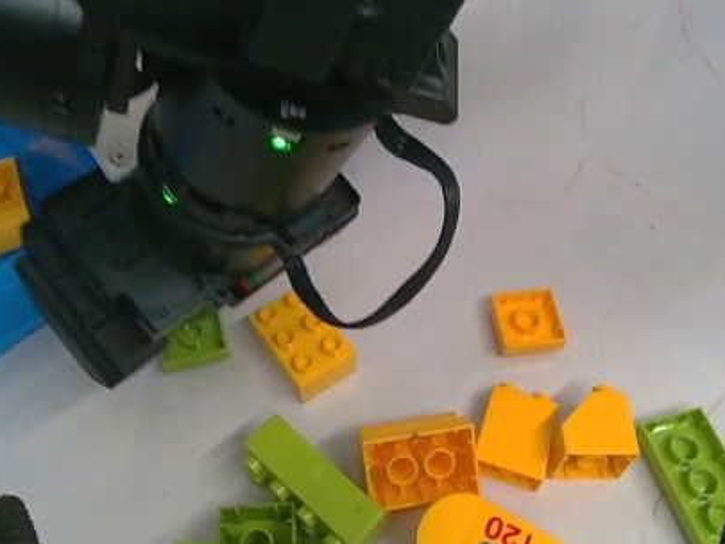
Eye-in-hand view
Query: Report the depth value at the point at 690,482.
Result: The distance between the lens and the point at 690,482 is 12.0 inches.
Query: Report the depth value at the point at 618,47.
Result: The distance between the lens and the point at 618,47 is 19.6 inches.
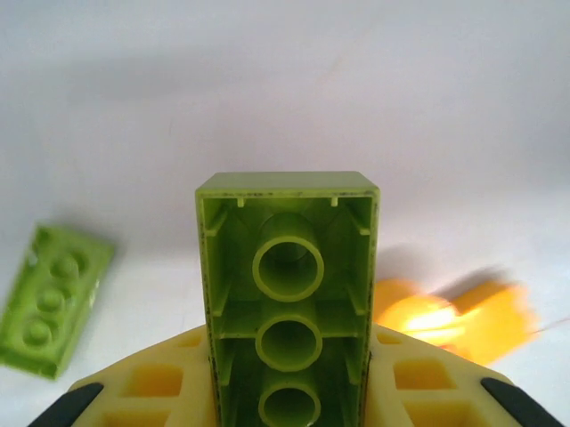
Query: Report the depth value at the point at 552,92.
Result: The distance between the lens and the point at 552,92 is 7.4 inches.
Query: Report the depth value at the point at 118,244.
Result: The distance between the lens and the point at 118,244 is 6.5 inches.
